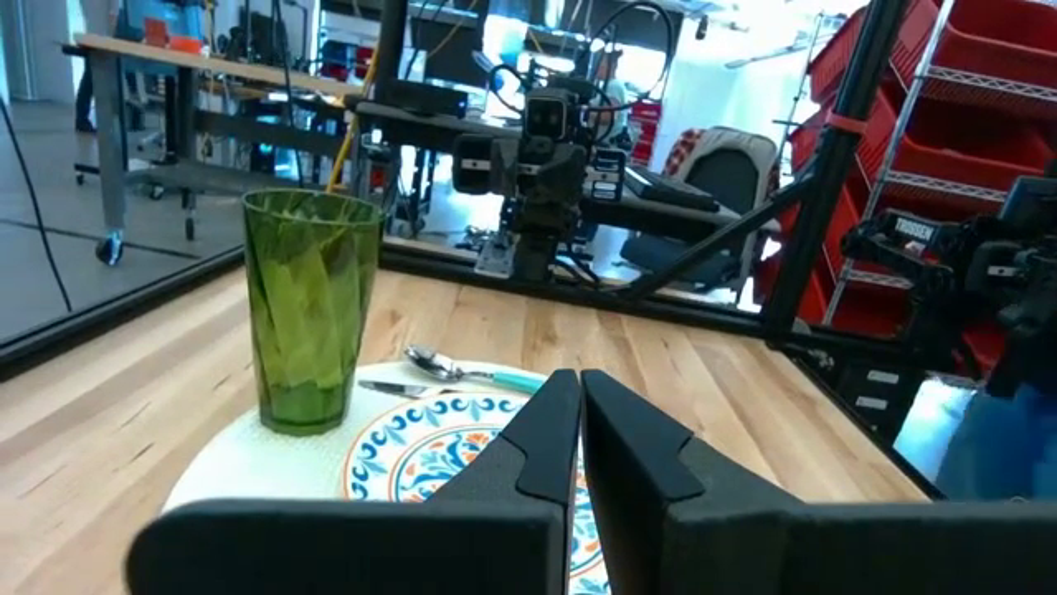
1. Trimming one side off the image so that the translucent green cup stays in, which side goes, the right or left?
[A] right [B] left
A
2. Suppose the teal-striped handle is rotated so it points at the translucent green cup. Does it then point right or left in the camera's view?
[A] right [B] left
B
3. Switching sharp focus from the translucent green cup to the teal-striped handle, should the focus distance move farther or nearer?
[A] farther [B] nearer
A
4. Which would a lidar pulse from the camera bounce back from sooner: the translucent green cup or the teal-striped handle?
[A] the translucent green cup [B] the teal-striped handle
A
